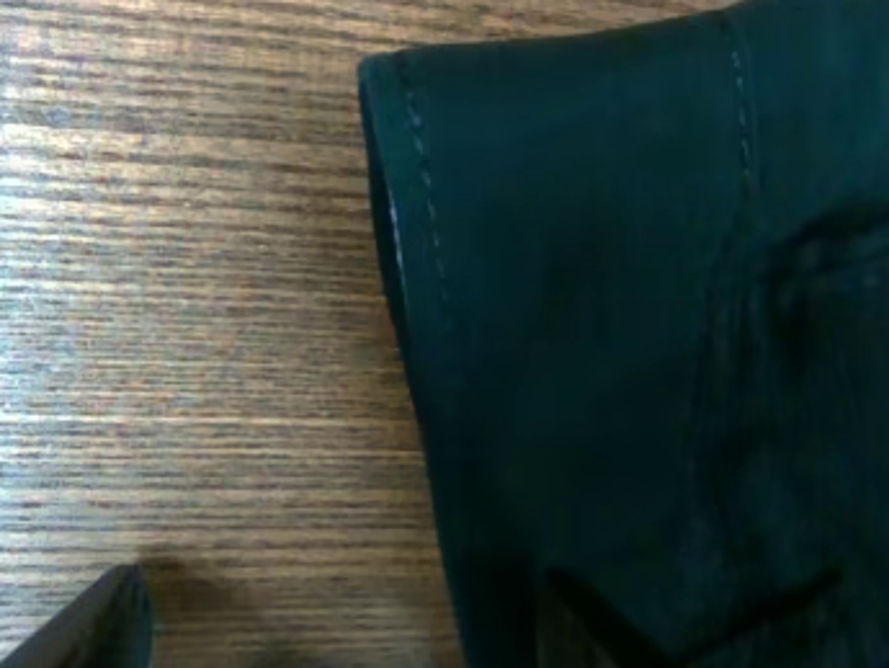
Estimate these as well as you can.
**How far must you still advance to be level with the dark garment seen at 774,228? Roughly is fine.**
Roughly 4 centimeters ahead of the tips.

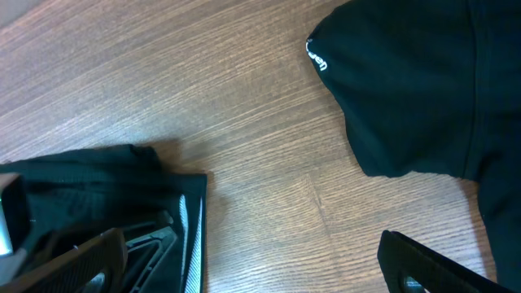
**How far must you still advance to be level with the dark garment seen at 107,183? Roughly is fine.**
Roughly 13 centimeters ahead of the tips.

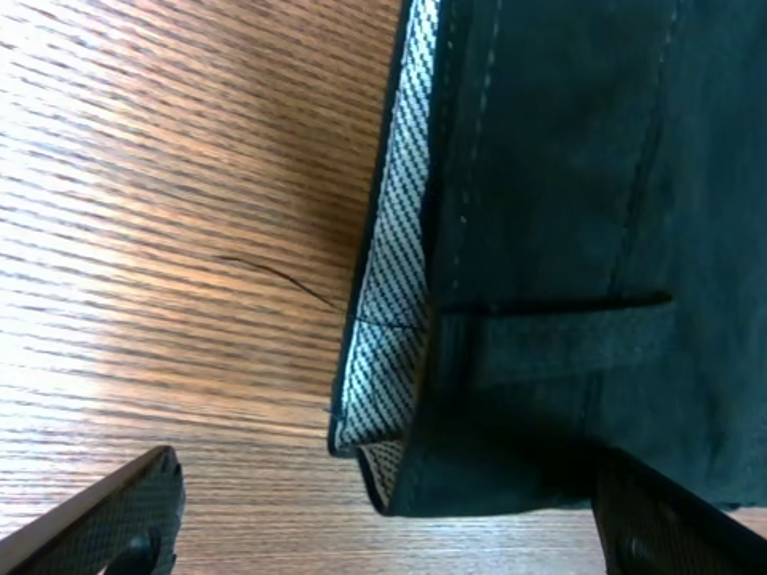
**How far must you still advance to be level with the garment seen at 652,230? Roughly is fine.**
Roughly 4 centimeters ahead of the tips.

